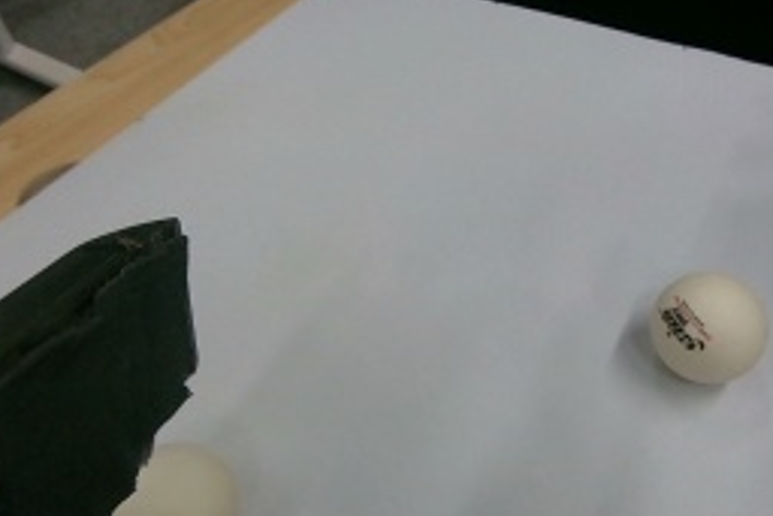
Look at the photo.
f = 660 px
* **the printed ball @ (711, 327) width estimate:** 3.7 cm.
